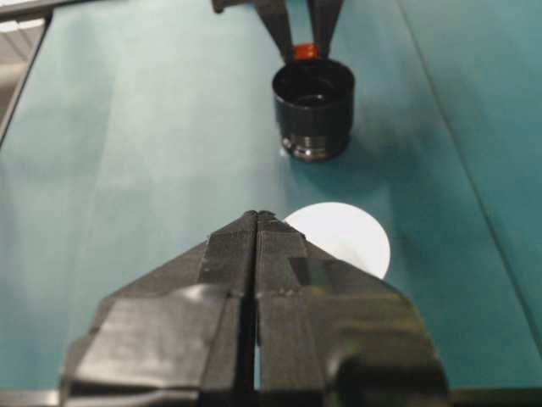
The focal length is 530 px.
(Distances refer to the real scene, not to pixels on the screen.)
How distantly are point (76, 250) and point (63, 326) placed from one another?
0.244 ft

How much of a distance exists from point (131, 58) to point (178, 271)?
61.9 cm

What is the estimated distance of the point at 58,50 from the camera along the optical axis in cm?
67.3

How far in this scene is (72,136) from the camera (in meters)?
0.56

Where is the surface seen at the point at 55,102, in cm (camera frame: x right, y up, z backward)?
(-25.9, 14.4, -60.0)

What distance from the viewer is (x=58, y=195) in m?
0.50

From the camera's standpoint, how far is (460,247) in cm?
40.4

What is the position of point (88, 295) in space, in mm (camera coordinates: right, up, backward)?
(-155, -54, -423)

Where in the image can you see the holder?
(312, 104)

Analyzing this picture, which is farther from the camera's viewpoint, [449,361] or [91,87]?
[91,87]

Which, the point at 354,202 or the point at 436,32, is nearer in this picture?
the point at 354,202

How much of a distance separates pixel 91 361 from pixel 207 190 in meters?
0.43

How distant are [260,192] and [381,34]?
0.26 meters

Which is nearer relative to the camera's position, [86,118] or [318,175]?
[318,175]

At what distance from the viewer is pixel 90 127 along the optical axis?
1.842 feet

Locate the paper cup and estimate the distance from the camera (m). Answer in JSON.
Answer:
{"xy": [351, 238], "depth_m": 0.361}

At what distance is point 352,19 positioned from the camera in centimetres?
62.3

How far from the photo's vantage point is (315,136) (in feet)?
1.46

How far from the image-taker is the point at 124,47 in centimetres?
65.6
